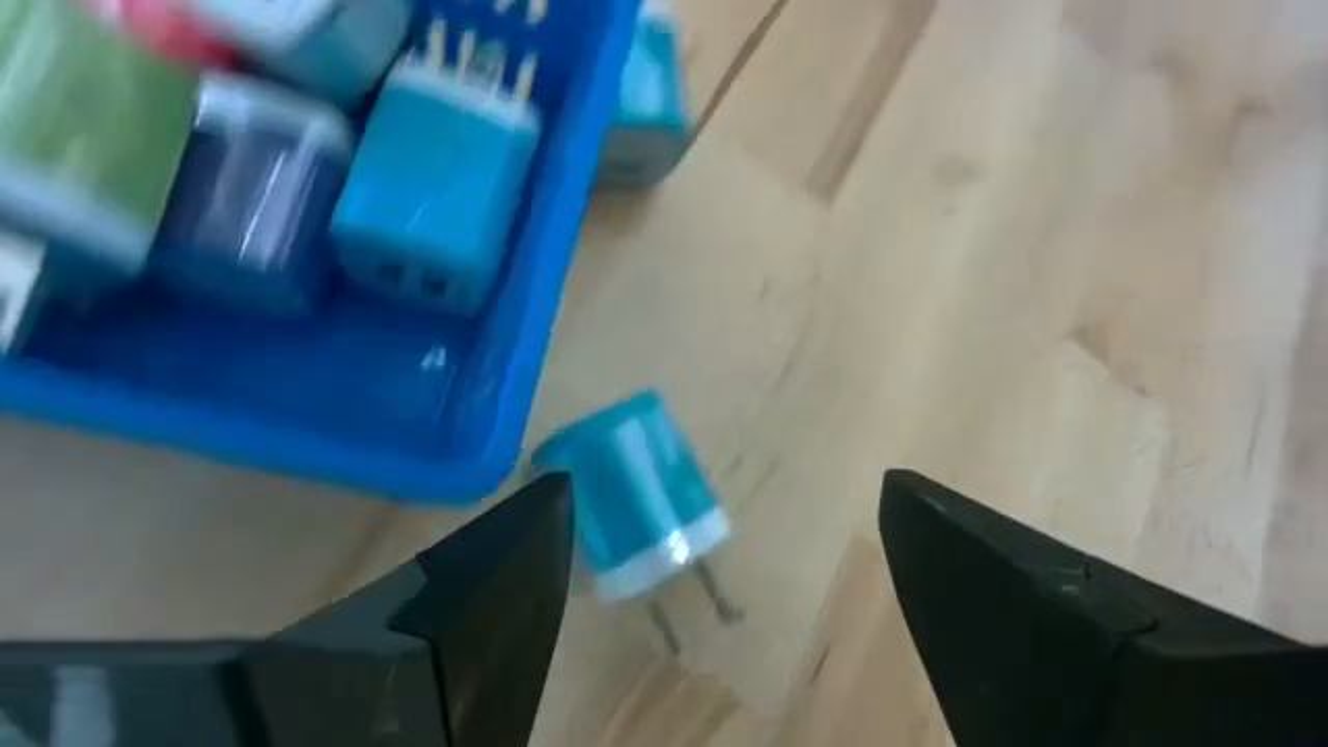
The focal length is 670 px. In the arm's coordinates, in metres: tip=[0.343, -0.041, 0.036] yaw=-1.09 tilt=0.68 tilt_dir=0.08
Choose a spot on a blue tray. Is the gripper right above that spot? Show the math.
Blue tray: at (355, 405)
Going straight down, the gripper lands at: (681, 509)
Offset right in the image ≈ -0.066 m
Offset up in the image ≈ 0.023 m
Image right, in the arm's axes = (cos(yaw), sin(yaw)) = (cos(-1.09), sin(-1.09)) = (0.462, -0.887)
Image up, in the arm's axes = (-sin(yaw), cos(yaw)) = (0.887, 0.462)
Move = offset right × image right + offset up × image up = -0.066 × (0.462, -0.887) + 0.023 × (0.887, 0.462) = (-0.010, 0.069) m
Goal = tip + move = (0.343, -0.041) + (-0.010, 0.069) = (0.333, 0.028) m
Length of the move = √((-0.010)² + 0.069²) = 0.070 m
Lined up (within 0.02 m)? 0.070 ≥ 0.02, so no
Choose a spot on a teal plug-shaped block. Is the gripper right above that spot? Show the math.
Teal plug-shaped block: at (621, 494)
Going straight down, the gripper lands at: (681, 509)
Offset right in the image ≈ -0.012 m
Offset up in the image ≈ 0.003 m
Image right, in the arm's axes = (cos(yaw), sin(yaw)) = (cos(-1.09), sin(-1.09)) = (0.462, -0.887)
Image up, in the arm's axes = (-sin(yaw), cos(yaw)) = (0.887, 0.462)
Move = offset right × image right + offset up × image up = -0.012 × (0.462, -0.887) + 0.003 × (0.887, 0.462) = (-0.003, 0.012) m
Goal = tip + move = (0.343, -0.041) + (-0.003, 0.012) = (0.340, -0.029) m
Length of the move = √((-0.003)² + 0.012²) = 0.012 m
Lined up (within 0.02 m)? 0.012 < 0.02, so yes
